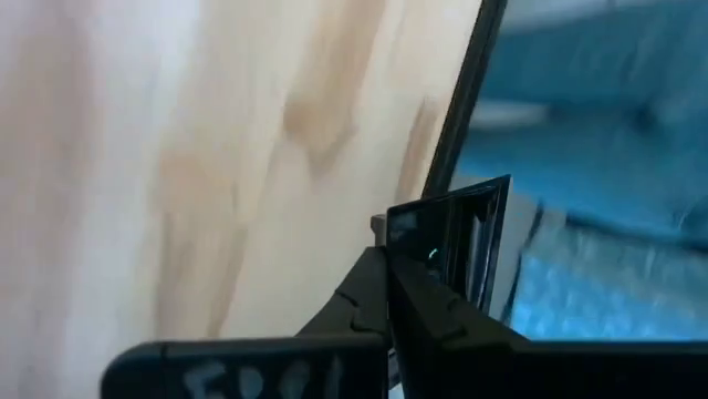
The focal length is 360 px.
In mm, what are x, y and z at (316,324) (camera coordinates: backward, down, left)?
(-64, 22, 7)

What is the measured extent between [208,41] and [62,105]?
0.175 ft

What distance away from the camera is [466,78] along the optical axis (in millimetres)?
214

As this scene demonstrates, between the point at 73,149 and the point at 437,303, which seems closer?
the point at 437,303

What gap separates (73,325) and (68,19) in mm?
106

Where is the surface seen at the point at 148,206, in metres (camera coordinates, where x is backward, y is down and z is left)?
(-0.137, 0.002, 0.080)

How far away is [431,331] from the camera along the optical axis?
0.206 ft

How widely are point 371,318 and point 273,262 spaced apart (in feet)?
0.379

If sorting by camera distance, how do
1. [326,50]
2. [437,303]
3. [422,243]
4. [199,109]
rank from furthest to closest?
[326,50] > [199,109] > [422,243] > [437,303]

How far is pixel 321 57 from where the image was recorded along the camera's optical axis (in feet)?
0.530

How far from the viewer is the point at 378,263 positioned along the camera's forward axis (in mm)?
95

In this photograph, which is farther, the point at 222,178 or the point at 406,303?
the point at 222,178

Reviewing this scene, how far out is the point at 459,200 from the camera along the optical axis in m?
0.122

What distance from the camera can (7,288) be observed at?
0.392 feet

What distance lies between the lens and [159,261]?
0.144 metres

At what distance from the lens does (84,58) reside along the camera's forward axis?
4.59 inches

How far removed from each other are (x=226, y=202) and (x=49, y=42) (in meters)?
0.077

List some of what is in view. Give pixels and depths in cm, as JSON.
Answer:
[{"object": "glossy black mini plate", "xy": [459, 237], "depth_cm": 12.6}]
